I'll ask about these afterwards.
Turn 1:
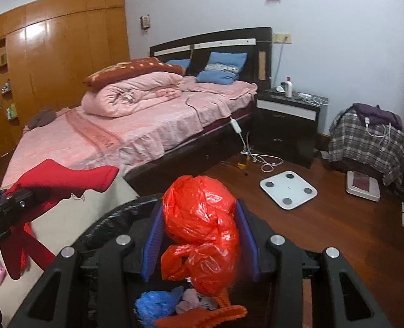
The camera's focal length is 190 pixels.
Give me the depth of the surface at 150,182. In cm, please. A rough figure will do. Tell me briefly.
About 101 centimeters.
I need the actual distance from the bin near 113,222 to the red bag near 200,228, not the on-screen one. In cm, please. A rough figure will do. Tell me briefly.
26 centimeters or so.
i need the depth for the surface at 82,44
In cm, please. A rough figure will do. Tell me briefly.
Approximately 228 centimeters.
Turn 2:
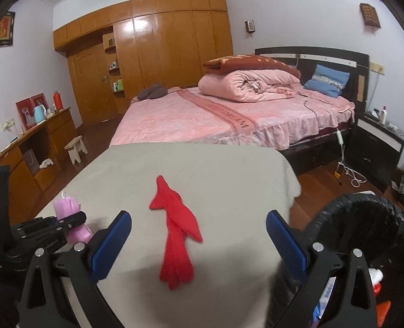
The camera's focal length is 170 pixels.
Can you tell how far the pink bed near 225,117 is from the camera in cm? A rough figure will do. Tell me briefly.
83 centimeters, roughly.
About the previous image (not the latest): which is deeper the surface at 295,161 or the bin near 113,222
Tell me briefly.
Farther: the surface at 295,161
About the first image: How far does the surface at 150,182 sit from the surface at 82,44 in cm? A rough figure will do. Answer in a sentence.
It's about 300 centimeters.
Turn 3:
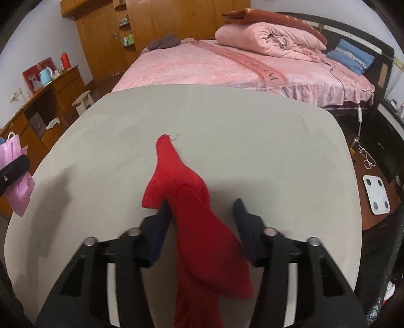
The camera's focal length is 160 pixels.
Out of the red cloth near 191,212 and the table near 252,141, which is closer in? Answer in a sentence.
That would be the red cloth.
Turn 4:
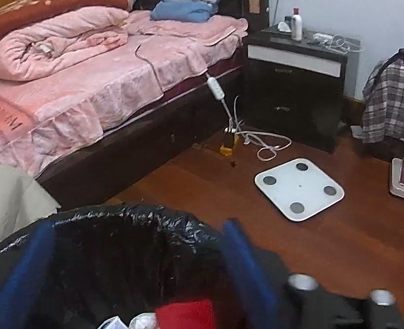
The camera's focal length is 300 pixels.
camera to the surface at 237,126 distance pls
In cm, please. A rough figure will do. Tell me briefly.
Roughly 146 centimeters.
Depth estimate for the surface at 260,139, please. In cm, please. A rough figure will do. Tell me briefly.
About 143 centimeters.
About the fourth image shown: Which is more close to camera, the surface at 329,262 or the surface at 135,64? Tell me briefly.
The surface at 329,262, by the look of it.
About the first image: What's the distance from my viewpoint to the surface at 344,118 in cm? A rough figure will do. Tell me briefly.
97 centimeters from the camera.
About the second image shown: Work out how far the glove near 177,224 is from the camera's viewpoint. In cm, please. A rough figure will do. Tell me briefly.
Roughly 21 centimeters from the viewpoint.
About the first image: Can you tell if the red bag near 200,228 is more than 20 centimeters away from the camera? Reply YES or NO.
NO
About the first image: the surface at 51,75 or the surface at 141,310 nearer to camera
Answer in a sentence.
The nearer one is the surface at 141,310.
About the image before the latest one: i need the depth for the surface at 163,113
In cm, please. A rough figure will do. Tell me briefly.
Close to 22 centimeters.
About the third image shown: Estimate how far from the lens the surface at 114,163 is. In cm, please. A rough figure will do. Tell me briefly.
17 centimeters from the camera.
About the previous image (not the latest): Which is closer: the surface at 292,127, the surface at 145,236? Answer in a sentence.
The surface at 145,236 sits closer.
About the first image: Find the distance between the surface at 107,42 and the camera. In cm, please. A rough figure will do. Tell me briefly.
Estimated at 259 centimeters.
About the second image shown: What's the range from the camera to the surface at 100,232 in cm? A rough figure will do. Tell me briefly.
Looks like 8 centimeters.
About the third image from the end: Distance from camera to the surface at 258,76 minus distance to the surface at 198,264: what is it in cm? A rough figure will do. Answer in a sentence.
The surface at 258,76 is farther by 79 centimeters.
